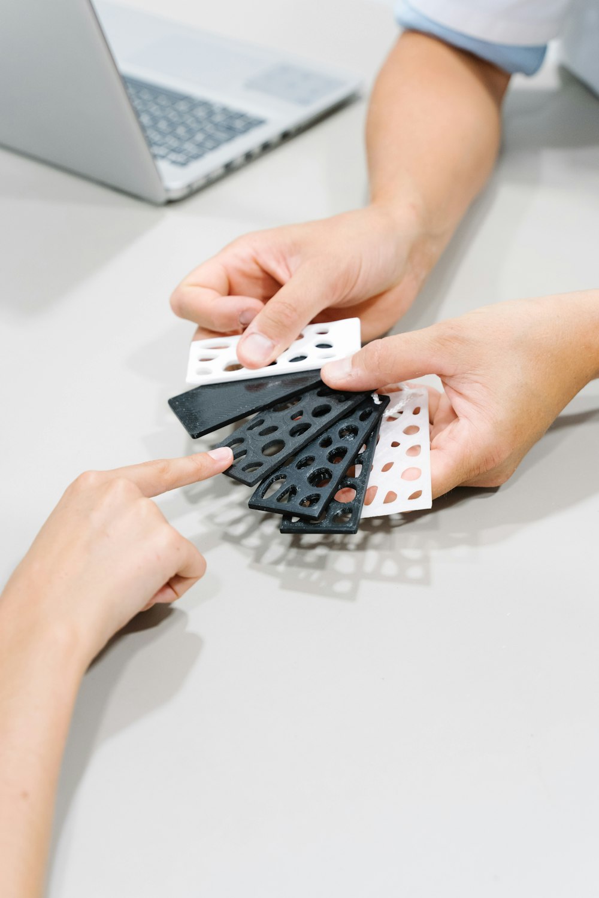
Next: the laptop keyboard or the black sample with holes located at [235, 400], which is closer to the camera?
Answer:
The black sample with holes is closer.
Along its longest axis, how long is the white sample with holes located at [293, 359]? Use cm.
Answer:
Estimated 9.0 centimeters.
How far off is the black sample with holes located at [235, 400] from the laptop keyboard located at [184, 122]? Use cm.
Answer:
The distance is about 31.3 centimeters.
